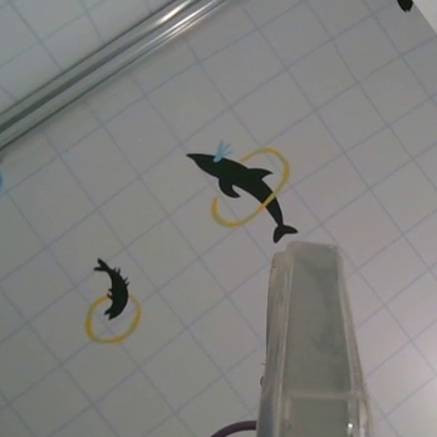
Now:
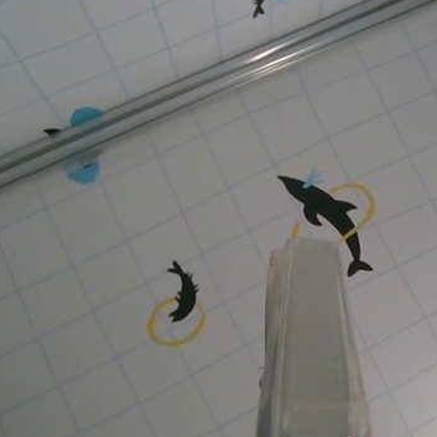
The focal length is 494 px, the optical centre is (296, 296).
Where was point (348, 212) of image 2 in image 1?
[264, 179]
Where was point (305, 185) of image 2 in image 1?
[216, 158]
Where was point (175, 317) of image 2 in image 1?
[110, 314]
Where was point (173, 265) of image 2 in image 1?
[99, 263]
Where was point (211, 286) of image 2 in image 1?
[141, 278]
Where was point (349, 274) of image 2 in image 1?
[276, 240]
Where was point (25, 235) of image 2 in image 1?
out of view
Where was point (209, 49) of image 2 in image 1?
[86, 35]
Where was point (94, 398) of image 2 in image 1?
[47, 408]
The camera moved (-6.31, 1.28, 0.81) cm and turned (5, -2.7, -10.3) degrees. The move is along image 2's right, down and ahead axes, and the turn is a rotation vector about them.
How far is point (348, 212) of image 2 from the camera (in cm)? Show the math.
Same point in image 1: (264, 179)
Lens distortion: small
Corrected for the turn = (264, 179) rotated by (-5, 2.7, 10.3) degrees = (305, 222)
Disparity in x = 305 − 348 = -43 px
Pixels from centre = 305 − 296 = 9 px
Depth = (focal length × move right − pixels from centre × move ahead) / disparity = (494 × (-6.31) − 9 × 0.81) / (-43) = (-3117.14 − 7.29) / (-43) = -3124.43 / (-43) = 72.7 cm
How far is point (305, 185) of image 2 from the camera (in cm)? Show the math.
Same point in image 1: (216, 158)
Lens distortion: small
Corrected for the turn = (216, 158) rotated by (-5, 2.7, 10.3) degrees = (262, 194)
Disparity in x = 262 − 305 = -43 px
Pixels from centre = 262 − 296 = -34 px
Depth = (focal length × move right − pixels from centre × move ahead) / disparity = (494 × (-6.31) − (-34) × 0.81) / (-43) = (-3117.14 − (-27.54)) / (-43) = -3089.6 / (-43) = 71.9 cm
